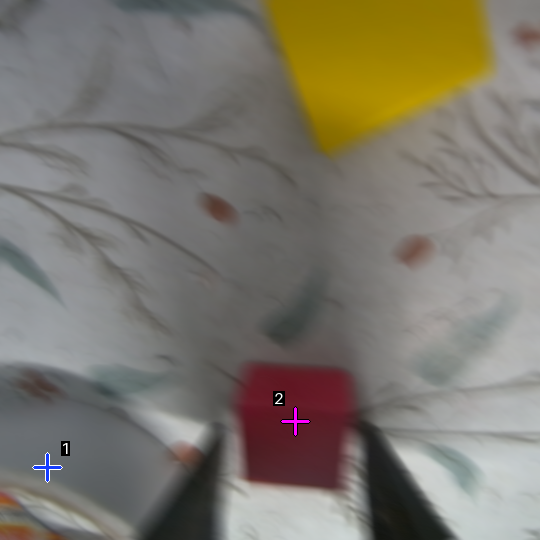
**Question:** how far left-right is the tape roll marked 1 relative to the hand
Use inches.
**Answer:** 2.8 inches left

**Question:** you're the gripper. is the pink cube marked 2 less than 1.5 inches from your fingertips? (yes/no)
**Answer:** Yes

